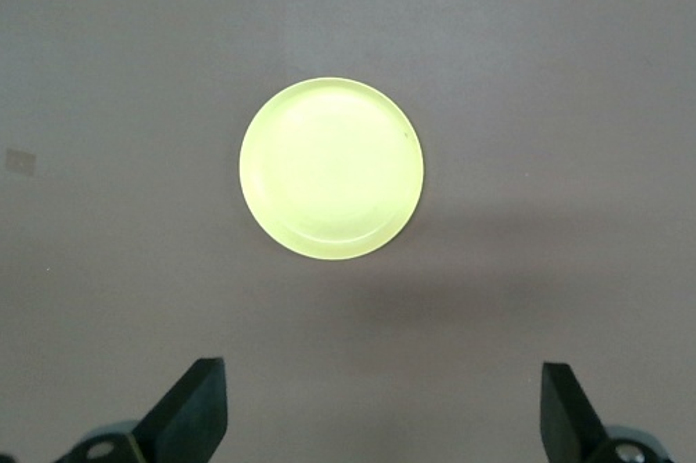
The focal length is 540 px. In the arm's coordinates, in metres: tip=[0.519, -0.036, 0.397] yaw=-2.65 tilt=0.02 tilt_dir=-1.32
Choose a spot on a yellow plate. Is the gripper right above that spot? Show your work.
Yellow plate: pixel (332, 158)
Where the gripper would land: (407, 198)
Offset right in the image ≈ -0.078 m
Offset up in the image ≈ 0.042 m
Image right, in the arm's axes = (cos(yaw), sin(yaw)) = (cos(-2.65), sin(-2.65)) = (-0.882, -0.472)
Image up, in the arm's axes = (-sin(yaw), cos(yaw)) = (0.472, -0.882)
Move = offset right × image right + offset up × image up = -0.078 × (-0.882, -0.472) + 0.042 × (0.472, -0.882) = (0.089, 0.000) m
New position = tip + move = (0.519, -0.036) + (0.089, 0.000) = (0.608, -0.036) m
Distance to move = √(0.089² + 0.000²) = 0.089 m
Lined up (within 0.02 m)? 0.089 ≥ 0.02, so no
